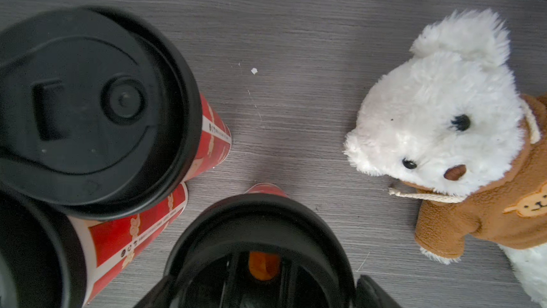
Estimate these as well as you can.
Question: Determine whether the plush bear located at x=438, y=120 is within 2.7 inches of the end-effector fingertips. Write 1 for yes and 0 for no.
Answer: 0

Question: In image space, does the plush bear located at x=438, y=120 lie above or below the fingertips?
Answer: above

